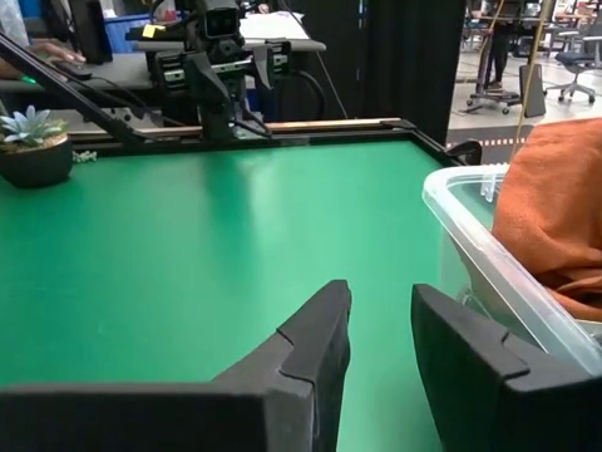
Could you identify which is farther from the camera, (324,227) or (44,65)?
(44,65)

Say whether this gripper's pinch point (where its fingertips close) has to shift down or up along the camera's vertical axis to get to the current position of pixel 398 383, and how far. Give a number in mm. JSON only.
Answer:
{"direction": "down", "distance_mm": 90}

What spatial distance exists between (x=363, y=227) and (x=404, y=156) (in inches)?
11.10

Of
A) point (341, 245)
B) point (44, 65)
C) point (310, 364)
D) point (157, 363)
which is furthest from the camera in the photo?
point (44, 65)

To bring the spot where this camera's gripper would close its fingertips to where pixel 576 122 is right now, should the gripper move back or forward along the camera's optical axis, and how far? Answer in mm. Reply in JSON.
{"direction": "forward", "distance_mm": 72}

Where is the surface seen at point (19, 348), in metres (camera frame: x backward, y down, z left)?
(-0.328, 0.092, 0.211)

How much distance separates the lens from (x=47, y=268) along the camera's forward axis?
0.425 metres

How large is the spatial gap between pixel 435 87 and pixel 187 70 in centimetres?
191.0

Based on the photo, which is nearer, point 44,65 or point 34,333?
point 34,333

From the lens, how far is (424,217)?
0.492 metres

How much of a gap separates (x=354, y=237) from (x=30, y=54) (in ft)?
1.970

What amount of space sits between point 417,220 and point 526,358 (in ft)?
1.434

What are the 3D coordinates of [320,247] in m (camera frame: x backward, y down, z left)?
(-0.442, 0.024, -0.022)

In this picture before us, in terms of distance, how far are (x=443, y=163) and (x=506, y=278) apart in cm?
56.3

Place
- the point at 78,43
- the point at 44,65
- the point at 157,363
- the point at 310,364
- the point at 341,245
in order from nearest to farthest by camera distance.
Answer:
the point at 310,364 → the point at 157,363 → the point at 341,245 → the point at 44,65 → the point at 78,43

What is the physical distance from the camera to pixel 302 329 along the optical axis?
0.076 meters

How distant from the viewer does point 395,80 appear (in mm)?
2177

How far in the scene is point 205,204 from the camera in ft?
1.814

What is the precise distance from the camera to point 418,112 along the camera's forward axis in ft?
7.362

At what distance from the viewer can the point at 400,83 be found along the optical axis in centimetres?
218.0

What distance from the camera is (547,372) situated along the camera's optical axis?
0.188 feet

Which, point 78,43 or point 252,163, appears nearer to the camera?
point 252,163

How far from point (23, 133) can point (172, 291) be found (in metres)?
0.353

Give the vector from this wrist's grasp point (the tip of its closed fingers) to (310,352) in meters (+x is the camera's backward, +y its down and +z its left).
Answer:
(0.040, 0.002, 0.020)

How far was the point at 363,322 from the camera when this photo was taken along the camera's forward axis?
0.334 metres

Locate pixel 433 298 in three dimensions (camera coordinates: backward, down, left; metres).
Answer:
(-0.090, 0.016, -0.030)

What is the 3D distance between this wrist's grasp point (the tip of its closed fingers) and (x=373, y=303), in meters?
0.256
